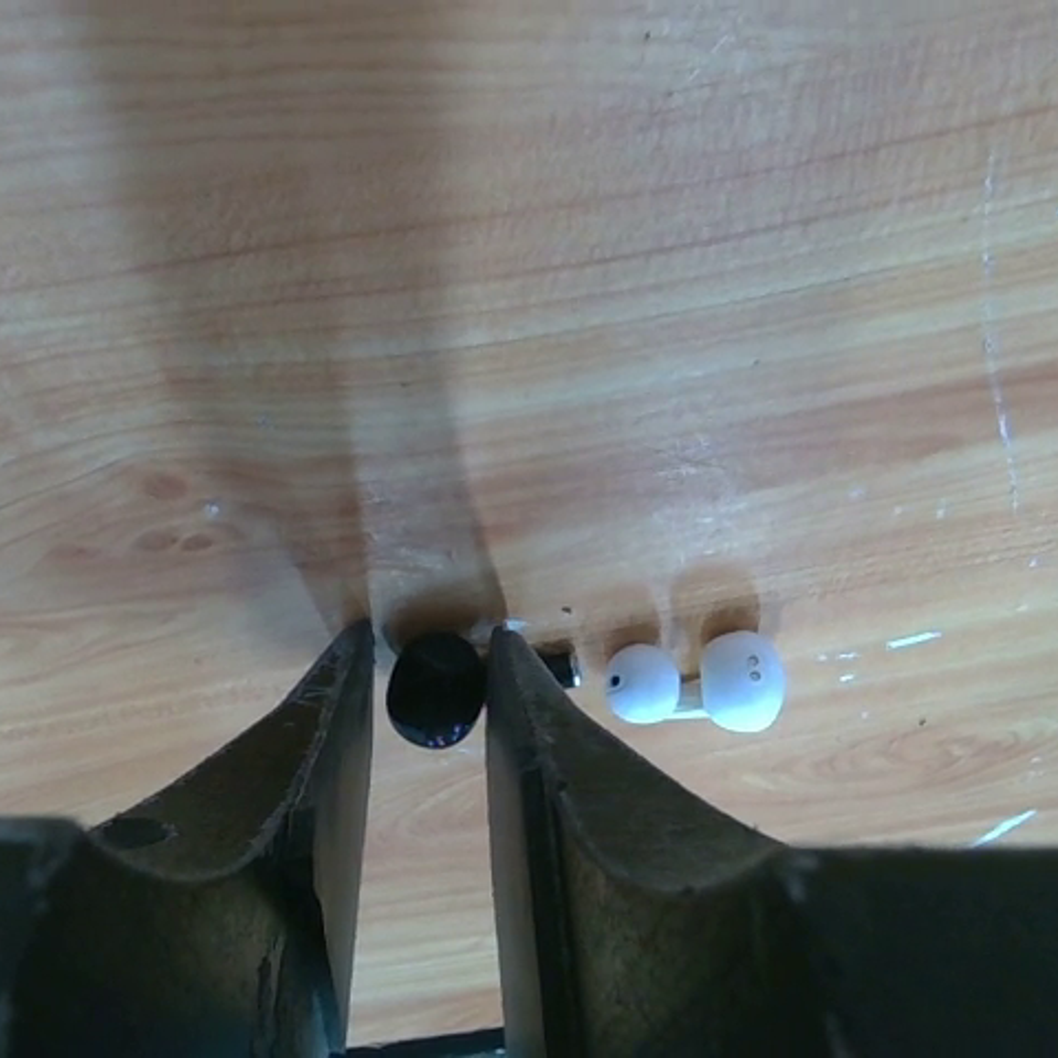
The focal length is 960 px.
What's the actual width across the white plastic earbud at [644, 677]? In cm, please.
About 1.2 cm across.
